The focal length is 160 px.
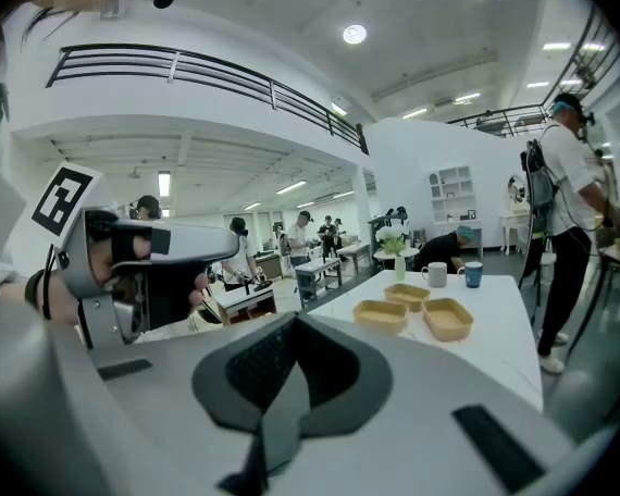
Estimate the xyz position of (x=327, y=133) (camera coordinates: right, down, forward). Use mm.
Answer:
(381, -2254, 2793)

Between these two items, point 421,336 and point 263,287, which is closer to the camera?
point 421,336

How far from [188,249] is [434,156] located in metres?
4.538

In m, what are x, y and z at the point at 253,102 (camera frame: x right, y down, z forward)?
(-0.752, -1.996, 1.692)

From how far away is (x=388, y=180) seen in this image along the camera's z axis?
3.747 metres

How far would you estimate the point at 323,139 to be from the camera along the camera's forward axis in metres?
2.661

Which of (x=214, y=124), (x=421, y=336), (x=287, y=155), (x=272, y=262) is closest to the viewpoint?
(x=421, y=336)

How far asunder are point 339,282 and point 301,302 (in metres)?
0.754

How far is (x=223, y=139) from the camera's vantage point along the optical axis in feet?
6.375

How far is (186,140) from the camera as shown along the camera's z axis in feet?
4.794

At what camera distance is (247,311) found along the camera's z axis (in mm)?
1772

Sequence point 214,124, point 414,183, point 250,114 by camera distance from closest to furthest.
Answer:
point 214,124 < point 250,114 < point 414,183

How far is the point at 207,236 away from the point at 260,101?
279.1 cm

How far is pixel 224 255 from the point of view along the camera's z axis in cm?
13.2

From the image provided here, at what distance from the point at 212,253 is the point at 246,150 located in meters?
2.998

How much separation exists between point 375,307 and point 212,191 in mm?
4564

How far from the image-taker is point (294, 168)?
3.558 metres

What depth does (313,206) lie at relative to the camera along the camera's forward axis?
5.669 m

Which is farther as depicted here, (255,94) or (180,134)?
(255,94)

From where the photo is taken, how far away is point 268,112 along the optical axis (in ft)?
6.041

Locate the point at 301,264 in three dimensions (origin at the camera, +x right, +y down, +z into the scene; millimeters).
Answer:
(-146, 303, 2925)

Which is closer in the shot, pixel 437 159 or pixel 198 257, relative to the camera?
pixel 198 257

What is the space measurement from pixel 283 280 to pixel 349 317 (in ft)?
13.383
